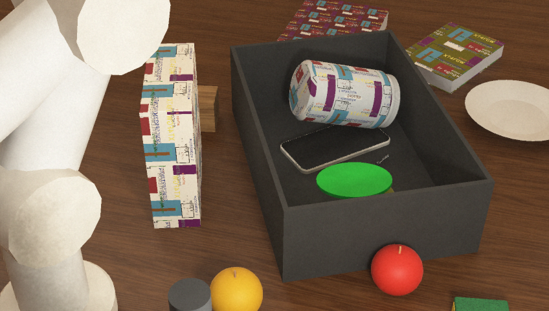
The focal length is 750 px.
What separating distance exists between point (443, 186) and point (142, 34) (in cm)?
40.5

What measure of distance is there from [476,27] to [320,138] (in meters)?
0.49

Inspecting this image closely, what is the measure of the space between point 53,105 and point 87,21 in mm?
96

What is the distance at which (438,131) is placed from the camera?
103.2 cm

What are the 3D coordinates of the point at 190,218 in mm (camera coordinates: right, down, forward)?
(-112, 84, 994)

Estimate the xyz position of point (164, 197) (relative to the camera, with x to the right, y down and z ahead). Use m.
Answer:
(-0.143, 0.054, 0.968)

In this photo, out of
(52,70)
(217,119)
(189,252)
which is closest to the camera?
(52,70)

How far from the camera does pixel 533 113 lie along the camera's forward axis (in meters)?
1.21

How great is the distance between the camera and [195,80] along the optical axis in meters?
1.01

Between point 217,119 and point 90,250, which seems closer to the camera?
point 90,250

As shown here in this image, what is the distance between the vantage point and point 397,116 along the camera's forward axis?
1189mm

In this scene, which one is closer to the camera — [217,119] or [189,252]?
[189,252]

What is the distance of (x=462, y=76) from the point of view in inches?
49.82

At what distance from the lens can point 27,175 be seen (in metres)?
0.71

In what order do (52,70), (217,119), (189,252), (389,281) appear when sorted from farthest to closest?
(217,119) > (189,252) > (389,281) > (52,70)

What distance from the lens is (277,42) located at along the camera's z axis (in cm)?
115.3

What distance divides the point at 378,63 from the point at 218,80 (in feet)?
0.91

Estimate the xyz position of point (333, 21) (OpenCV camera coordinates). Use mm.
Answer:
(108, -249, 1382)

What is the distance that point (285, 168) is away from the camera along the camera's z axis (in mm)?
1098

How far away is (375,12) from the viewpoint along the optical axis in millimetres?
1408

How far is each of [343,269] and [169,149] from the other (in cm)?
26.3

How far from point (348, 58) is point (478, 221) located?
14.91 inches
